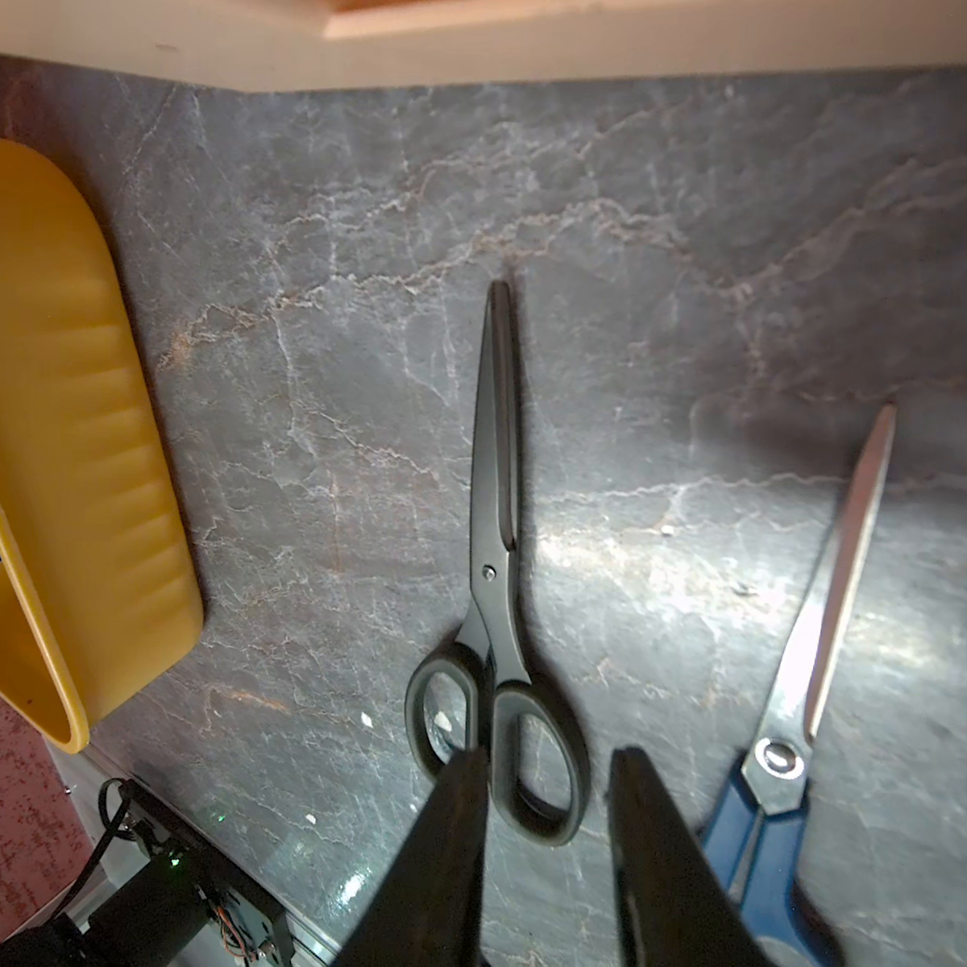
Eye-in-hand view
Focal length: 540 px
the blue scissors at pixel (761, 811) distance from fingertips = 8.1 centimetres
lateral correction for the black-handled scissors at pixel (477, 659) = left
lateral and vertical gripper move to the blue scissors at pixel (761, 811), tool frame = 5.8 centimetres to the right; 4.9 centimetres down
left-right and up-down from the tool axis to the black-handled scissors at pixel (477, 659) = 2.1 centimetres to the left; 4.1 centimetres down
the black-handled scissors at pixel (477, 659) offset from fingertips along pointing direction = 7.0 centimetres
